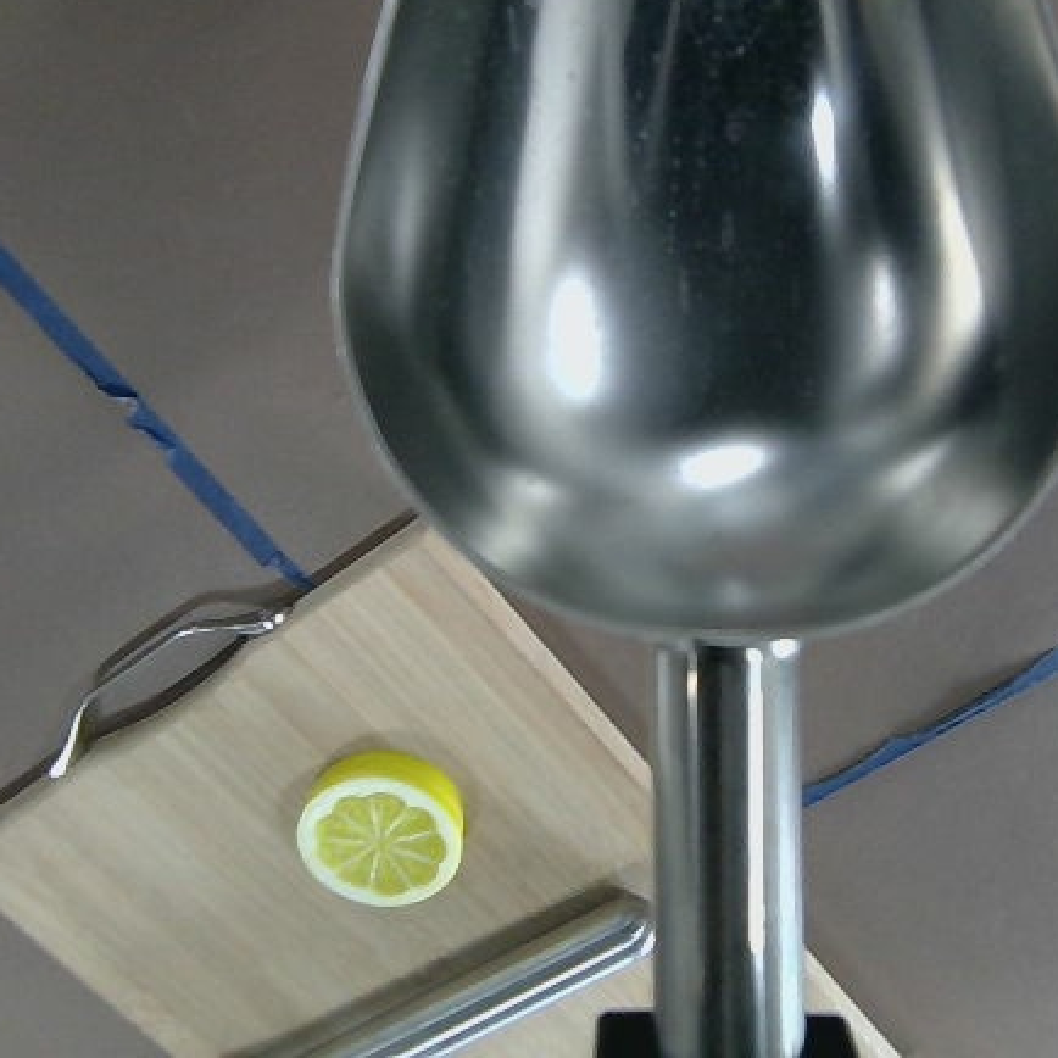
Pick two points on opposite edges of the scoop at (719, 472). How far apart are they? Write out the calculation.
True size ≈ 7.9 cm
Edge pixels: (401, 472), (1054, 472)
Size in the image = 1054 - 401 = 653 px
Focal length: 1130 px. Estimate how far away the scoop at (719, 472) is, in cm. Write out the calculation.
Distance from the camera = focal length · true size / size in the image = 1130 · 7.9 / 653 = 13.7 cm
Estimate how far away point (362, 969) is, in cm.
45.0
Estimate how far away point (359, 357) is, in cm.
13.9
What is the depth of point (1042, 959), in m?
0.474
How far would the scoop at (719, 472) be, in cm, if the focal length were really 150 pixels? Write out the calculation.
Distance from the camera = focal length · true size / size in the image = 150 · 7.9 / 653 = 1.8 cm
